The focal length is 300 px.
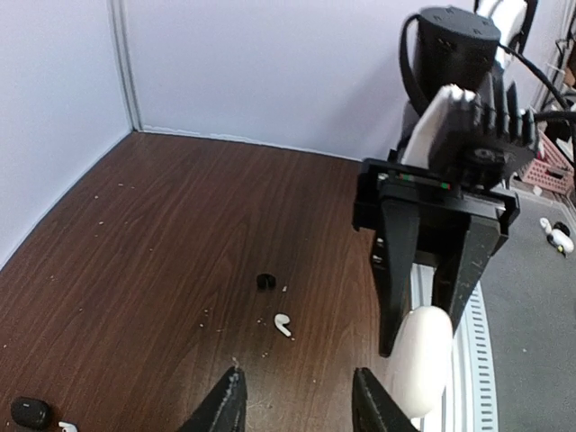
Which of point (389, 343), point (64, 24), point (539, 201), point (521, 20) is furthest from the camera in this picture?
point (539, 201)

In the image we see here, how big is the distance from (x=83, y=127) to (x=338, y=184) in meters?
0.609

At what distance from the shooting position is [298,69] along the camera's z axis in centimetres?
60.4

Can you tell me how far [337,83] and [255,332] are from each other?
524 mm

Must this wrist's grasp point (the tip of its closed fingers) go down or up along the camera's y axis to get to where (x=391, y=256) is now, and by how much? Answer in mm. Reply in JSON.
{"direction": "up", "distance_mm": 37}

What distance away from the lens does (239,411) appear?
8.7 centimetres

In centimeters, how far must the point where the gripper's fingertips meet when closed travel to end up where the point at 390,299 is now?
6.9

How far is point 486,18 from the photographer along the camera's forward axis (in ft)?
0.490

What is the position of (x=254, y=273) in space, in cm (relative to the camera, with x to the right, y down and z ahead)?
(-6.0, 6.9, 43.2)

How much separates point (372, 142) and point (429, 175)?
56.4 centimetres

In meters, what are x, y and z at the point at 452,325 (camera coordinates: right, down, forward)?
(0.077, 0.049, 0.131)

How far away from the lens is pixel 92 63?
54.0 cm

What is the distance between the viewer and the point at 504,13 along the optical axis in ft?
0.785

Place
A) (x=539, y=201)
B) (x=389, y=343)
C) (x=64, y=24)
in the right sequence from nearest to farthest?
(x=389, y=343)
(x=64, y=24)
(x=539, y=201)

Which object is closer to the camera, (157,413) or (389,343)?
(389,343)

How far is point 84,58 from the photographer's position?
51.0 cm

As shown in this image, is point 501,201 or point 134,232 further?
point 134,232

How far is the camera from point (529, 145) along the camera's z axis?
0.077 m

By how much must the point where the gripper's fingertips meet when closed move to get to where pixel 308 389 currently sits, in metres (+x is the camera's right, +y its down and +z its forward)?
(0.013, 0.137, 0.225)

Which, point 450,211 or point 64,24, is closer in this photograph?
point 450,211

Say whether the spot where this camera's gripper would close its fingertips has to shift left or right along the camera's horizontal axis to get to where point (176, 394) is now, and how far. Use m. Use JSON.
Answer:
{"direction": "left", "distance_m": 0.139}

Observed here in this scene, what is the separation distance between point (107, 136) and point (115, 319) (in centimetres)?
54.0

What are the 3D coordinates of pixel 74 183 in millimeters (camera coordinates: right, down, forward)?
(-511, -97, 568)

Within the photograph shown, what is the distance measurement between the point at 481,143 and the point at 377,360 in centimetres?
32.7

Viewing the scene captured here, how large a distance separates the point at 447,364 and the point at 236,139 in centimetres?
72.7

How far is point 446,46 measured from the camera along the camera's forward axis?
5.60 inches

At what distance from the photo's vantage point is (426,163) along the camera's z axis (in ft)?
0.527
